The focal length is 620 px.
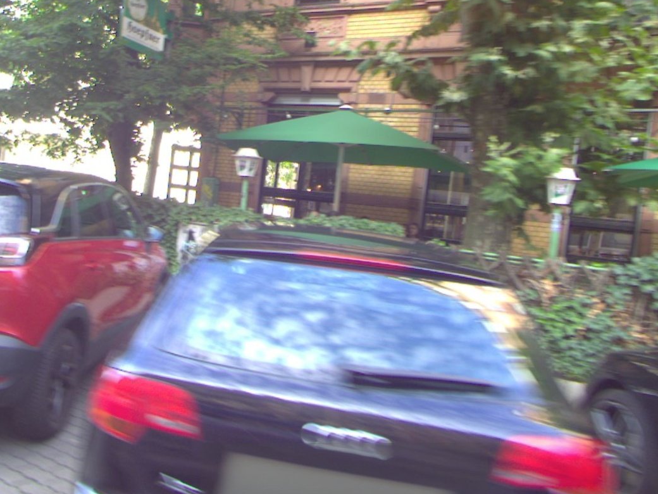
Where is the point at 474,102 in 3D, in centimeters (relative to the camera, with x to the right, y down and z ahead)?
(181, -175, 823)

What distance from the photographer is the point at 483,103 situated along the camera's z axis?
8.18 meters

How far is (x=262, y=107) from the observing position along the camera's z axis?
1288cm

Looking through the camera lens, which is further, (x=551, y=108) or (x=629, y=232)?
(x=629, y=232)

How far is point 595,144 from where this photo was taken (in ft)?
23.8

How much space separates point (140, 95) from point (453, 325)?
5.95m

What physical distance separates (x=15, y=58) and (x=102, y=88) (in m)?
1.35

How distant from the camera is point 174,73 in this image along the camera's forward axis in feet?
26.9

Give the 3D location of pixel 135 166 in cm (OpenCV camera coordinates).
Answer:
(-331, -132, 1032)

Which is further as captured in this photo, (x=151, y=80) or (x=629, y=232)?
(x=629, y=232)

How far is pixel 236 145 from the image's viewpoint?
10.6 metres

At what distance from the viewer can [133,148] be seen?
9960 mm

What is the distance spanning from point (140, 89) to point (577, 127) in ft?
16.9

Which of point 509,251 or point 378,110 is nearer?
point 509,251

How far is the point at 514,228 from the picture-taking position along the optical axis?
8.43 metres

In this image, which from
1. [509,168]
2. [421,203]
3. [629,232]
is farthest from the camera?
[421,203]

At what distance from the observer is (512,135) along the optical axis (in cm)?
821

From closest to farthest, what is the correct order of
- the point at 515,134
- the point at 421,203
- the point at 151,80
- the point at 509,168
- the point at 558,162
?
the point at 509,168 → the point at 558,162 → the point at 515,134 → the point at 151,80 → the point at 421,203

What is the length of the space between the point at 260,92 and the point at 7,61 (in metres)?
6.12

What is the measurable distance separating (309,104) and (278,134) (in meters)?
3.43

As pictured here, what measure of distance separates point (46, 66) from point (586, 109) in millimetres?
6882

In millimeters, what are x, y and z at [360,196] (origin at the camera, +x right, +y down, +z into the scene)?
(565, -921, 12095)

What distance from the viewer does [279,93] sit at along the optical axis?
12875 millimetres
